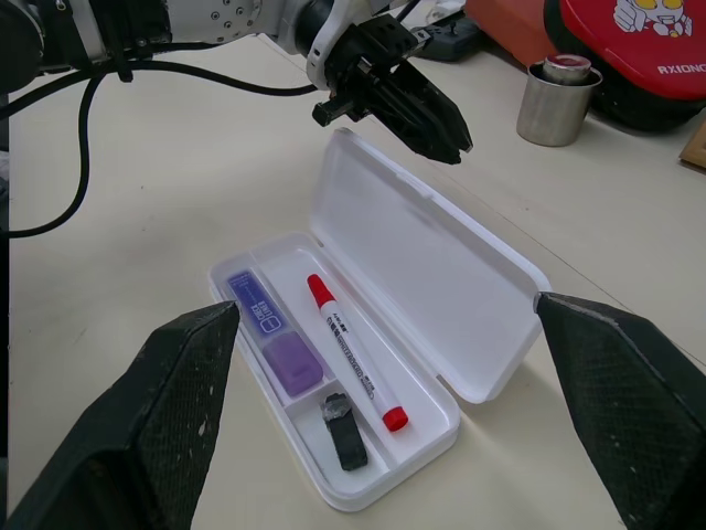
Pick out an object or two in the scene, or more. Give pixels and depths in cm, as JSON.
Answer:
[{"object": "red marker", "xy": [353, 351], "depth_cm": 27.7}, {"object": "purple marker", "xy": [271, 332], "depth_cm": 28.7}, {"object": "pencil case", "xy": [425, 276], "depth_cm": 26.5}]

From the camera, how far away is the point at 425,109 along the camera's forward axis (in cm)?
27.3

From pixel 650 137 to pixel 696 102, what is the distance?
0.05 metres

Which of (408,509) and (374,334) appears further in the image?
(374,334)

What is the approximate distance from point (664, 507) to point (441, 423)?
0.651 feet

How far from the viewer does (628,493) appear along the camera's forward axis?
6.9 cm

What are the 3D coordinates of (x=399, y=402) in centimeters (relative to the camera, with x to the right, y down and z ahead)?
(3.2, 8.2, 26.0)

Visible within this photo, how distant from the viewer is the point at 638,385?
6.7cm

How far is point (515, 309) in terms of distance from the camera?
0.22 metres

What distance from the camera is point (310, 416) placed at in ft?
0.84

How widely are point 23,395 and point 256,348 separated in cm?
14.6

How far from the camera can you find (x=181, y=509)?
0.07m

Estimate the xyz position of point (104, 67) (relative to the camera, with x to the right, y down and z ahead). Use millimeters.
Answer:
(-140, -114, 249)

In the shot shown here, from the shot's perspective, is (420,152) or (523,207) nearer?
(420,152)

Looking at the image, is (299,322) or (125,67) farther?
(299,322)

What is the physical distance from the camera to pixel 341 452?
23.3 cm

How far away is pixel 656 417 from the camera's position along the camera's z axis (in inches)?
2.48

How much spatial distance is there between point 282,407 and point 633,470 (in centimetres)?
21.4
